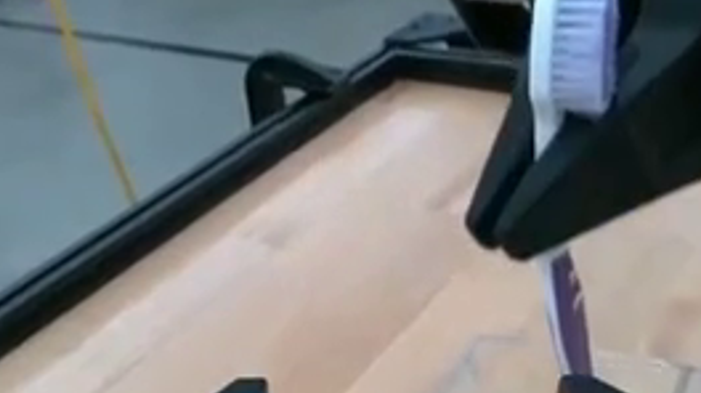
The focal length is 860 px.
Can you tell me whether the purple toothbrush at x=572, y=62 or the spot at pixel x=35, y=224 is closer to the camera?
the purple toothbrush at x=572, y=62

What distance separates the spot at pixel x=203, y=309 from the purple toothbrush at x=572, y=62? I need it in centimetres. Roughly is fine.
around 28 centimetres

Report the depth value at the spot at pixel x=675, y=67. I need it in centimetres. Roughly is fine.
around 19 centimetres

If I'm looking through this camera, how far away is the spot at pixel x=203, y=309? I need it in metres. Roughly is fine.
around 0.41 metres

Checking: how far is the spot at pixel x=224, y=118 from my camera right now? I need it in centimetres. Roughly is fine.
around 270 centimetres

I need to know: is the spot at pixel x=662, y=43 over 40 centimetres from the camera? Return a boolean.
false

